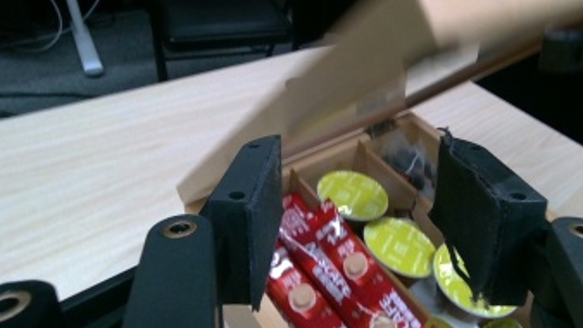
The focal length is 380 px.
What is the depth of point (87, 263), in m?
0.28
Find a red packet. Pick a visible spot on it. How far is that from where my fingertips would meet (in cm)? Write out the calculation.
Where the fingertips would meet: at (361, 173), depth ≈ 11.4 cm
Red packet: at (295, 296), depth ≈ 20.9 cm
Forward = object depth - fingertip depth = 20.9 - 11.4 = 9.5 cm
Right of the fingertips ≈ -2.8 cm
Down from the fingertips ≈ 7.5 cm
Straight-line distance = √(forward² + right² + down²) = √(9.5² + (-2.8)² + 7.5²) = 12.4 cm
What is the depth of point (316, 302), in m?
0.21
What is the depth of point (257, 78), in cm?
52.2
